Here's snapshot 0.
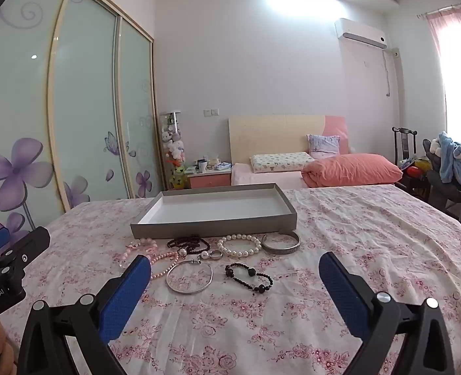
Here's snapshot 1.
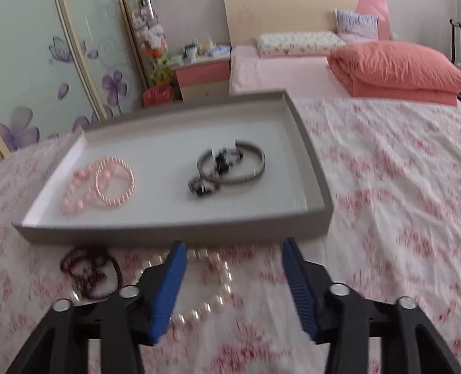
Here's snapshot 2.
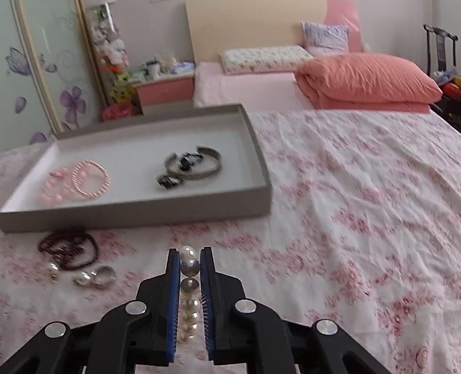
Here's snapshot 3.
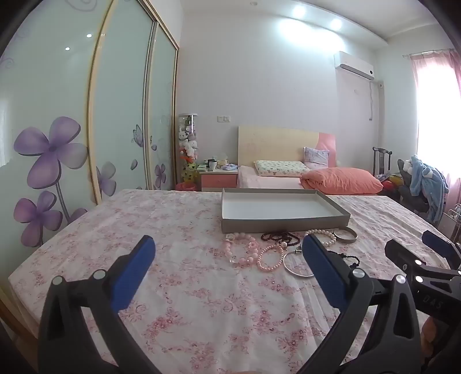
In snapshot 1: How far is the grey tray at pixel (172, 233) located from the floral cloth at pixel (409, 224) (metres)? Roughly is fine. ~0.2 metres
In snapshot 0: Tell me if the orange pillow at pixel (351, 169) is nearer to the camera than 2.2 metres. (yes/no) yes
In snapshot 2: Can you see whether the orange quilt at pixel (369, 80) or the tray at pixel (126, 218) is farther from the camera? the orange quilt
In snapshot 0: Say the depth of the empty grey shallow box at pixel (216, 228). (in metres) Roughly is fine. ~0.4 metres
